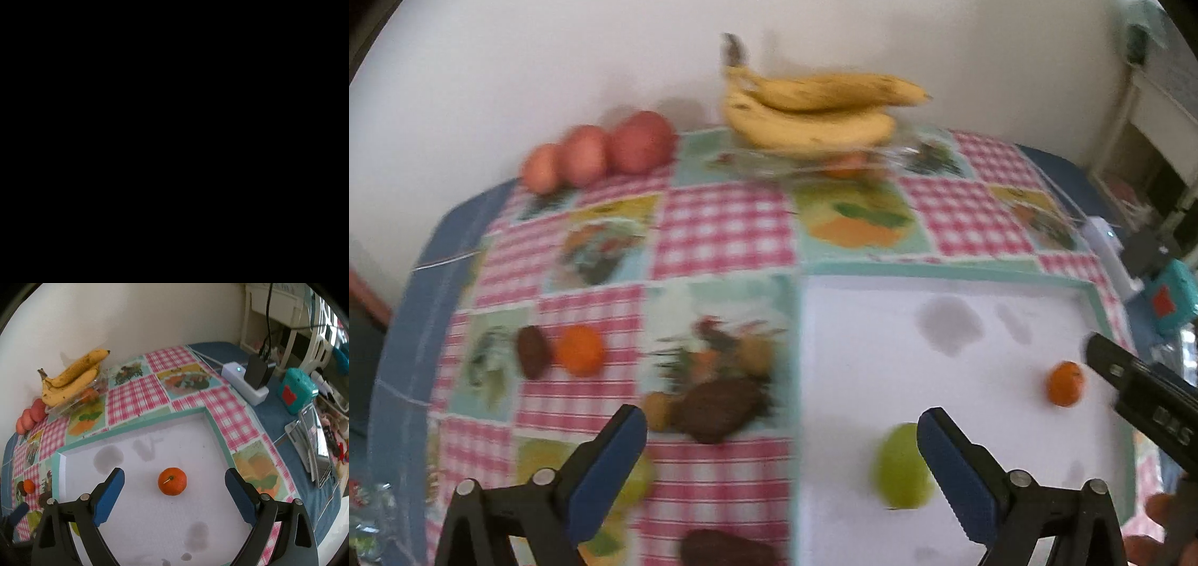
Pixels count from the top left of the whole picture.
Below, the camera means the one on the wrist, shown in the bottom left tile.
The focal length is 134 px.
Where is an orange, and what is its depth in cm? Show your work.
Pixel: (172, 484)
Opposite edges: (157, 481), (187, 481)
Apparent size = 187 − 157 = 30 px
Physical size ≈ 3.5 cm
Distance from the camera = focal length × physical size / apparent size = 134 × 3.5 / 30 = 15.6 cm
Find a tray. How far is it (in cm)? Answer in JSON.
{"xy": [152, 518], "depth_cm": 15.2}
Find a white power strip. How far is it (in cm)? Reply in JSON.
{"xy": [244, 382], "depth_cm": 23.1}
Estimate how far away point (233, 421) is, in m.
0.215
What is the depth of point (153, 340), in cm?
33.8
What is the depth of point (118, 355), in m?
0.339
